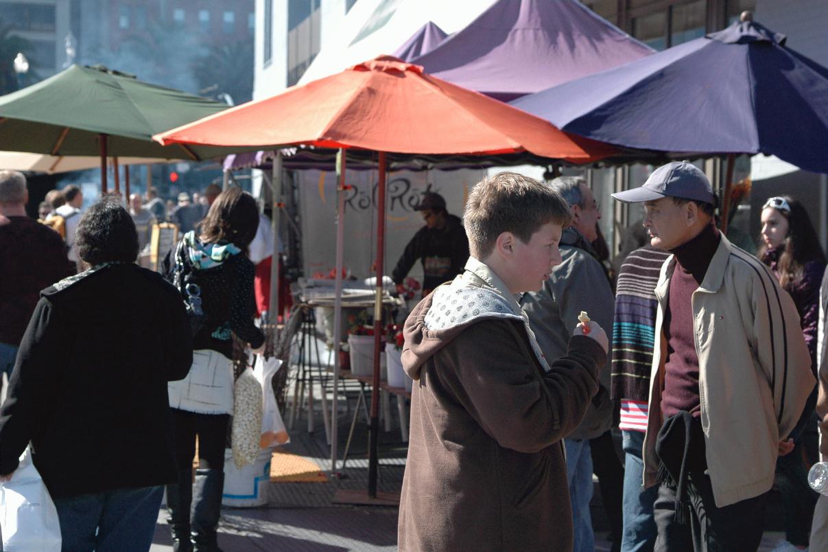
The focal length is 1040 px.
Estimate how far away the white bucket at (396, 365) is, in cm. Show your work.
Opposite edges: (394, 344), (396, 388)
True span ≈ 30.0 cm
Span in pixels = √((396 - 394)² + (388 - 344)²) = 44 px
Depth = focal length × true span / span in pixels = 1040 × 30.0 / 44 = 709.1 cm
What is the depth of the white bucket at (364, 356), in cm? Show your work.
Opposite edges: (370, 335), (370, 379)
True span ≈ 31.3 cm
Span in pixels = 379 - 335 = 44 px
Depth = focal length × true span / span in pixels = 1040 × 31.3 / 44 = 739.8 cm
